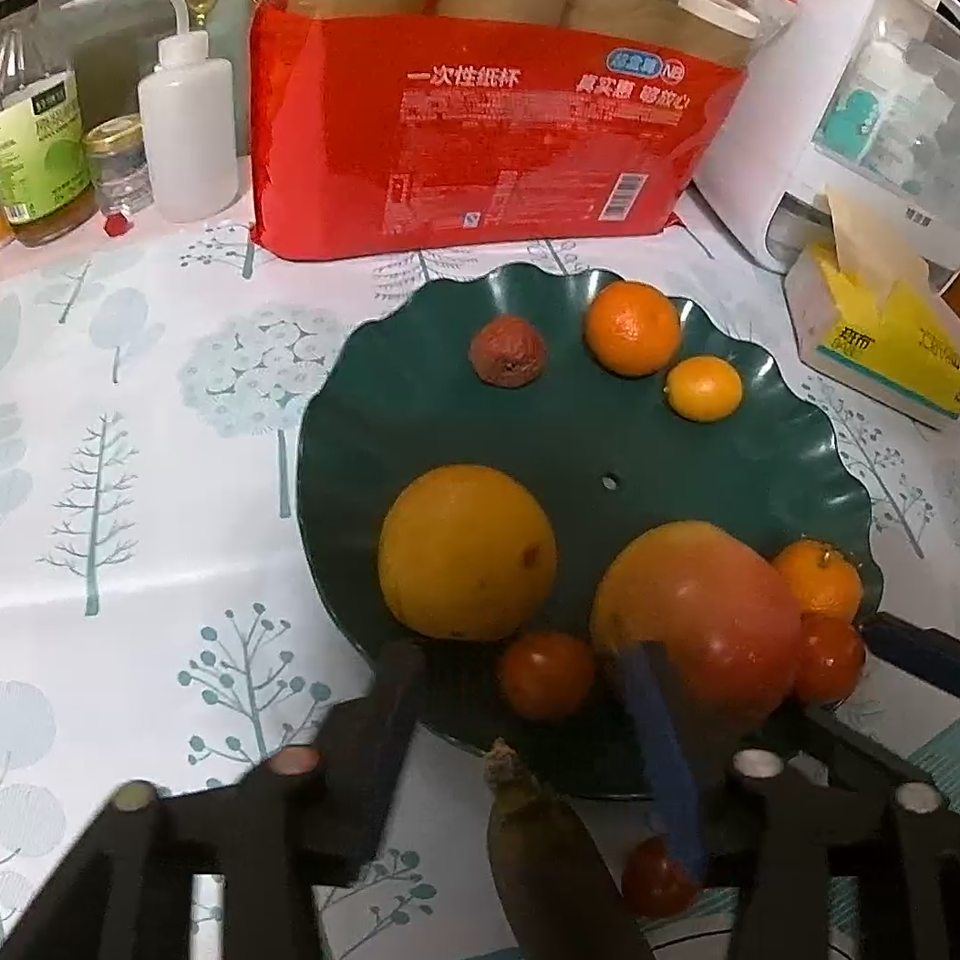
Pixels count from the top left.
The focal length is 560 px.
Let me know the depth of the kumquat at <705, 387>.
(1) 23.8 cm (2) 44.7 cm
(1)
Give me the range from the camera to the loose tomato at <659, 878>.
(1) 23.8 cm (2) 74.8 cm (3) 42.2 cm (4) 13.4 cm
(4)
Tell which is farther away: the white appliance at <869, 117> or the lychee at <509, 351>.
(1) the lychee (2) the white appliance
(2)
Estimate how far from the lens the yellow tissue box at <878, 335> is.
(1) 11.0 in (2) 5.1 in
(1)
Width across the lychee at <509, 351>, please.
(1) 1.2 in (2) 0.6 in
(1)
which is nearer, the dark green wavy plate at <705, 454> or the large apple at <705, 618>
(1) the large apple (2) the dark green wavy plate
(1)
